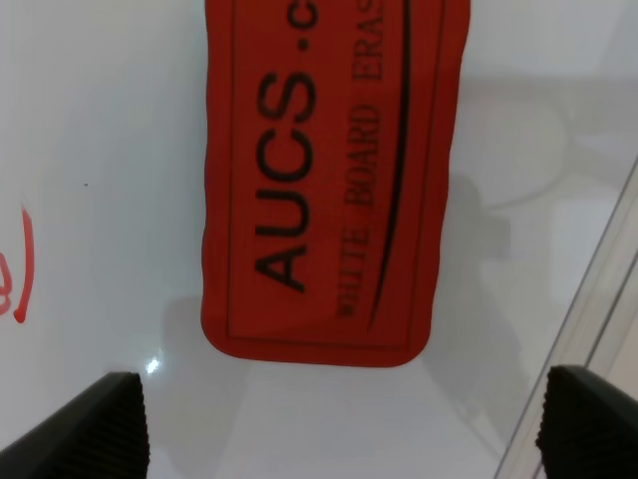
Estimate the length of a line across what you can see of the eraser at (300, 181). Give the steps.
True size ≈ 5.5 cm
Edges: (205, 180), (447, 184)
Apparent size = √((447 − 205)² + (184 − 180)²) = 242 px
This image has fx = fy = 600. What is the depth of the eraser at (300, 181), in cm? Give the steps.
Distance from the camera = focal length × true size ÷ apparent size = 600 × 5.5 ÷ 242 = 13.6 cm
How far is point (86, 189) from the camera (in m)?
0.164
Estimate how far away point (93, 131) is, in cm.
15.9
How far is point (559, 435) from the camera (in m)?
0.110
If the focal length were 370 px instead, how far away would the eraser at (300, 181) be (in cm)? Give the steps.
Distance from the camera = focal length × true size ÷ apparent size = 370 × 5.5 ÷ 242 = 8.4 cm
